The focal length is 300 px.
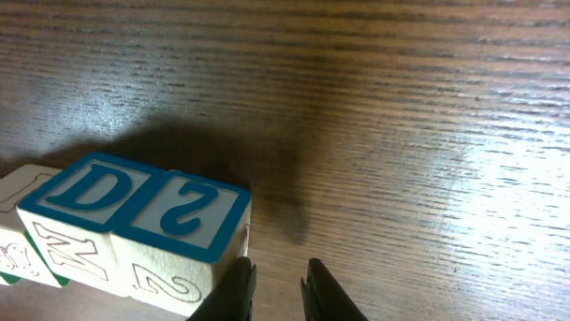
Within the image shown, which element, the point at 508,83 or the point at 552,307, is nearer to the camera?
the point at 508,83

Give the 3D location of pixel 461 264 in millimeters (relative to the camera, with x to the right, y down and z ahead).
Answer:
(53, 31, 92)

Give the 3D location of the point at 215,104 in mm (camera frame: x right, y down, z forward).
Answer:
(-19, -15, 82)

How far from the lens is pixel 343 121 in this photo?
0.250ft

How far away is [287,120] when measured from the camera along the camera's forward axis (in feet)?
0.261

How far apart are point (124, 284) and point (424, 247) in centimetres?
9.0

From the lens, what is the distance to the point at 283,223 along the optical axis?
10.1 centimetres

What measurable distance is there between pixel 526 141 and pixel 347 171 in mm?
40

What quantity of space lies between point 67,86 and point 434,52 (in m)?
0.102

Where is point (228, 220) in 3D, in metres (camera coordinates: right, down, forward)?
(-0.016, 0.017, 0.084)

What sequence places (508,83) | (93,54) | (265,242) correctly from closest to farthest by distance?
(508,83)
(93,54)
(265,242)

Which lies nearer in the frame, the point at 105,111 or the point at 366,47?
the point at 366,47

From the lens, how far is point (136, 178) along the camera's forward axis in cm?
9.4

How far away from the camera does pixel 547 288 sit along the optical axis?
8.9 centimetres

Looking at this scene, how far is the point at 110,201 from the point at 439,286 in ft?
0.345

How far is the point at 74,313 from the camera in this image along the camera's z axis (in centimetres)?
19.5

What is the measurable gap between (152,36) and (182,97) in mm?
17

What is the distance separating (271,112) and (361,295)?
76mm

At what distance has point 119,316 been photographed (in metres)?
0.179

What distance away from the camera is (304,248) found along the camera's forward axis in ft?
0.343

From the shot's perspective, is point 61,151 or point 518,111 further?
point 61,151

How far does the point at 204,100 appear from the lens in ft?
0.271

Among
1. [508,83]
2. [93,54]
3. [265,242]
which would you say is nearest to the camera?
[508,83]
